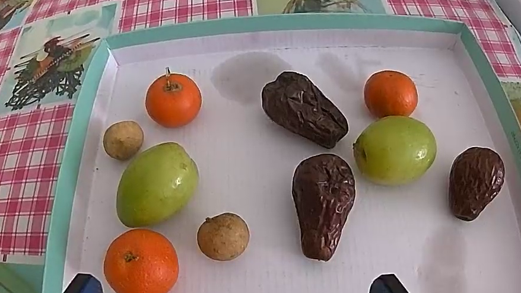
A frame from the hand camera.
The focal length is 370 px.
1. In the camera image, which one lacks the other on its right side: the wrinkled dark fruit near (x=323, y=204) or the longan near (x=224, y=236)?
The wrinkled dark fruit
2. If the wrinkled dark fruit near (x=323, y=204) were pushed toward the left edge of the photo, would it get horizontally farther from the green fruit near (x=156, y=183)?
No
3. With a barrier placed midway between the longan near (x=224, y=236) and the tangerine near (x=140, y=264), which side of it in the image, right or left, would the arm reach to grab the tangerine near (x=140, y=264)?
Left
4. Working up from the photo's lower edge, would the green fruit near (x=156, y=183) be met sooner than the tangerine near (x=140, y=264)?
No
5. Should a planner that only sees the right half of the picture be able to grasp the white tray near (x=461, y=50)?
Yes
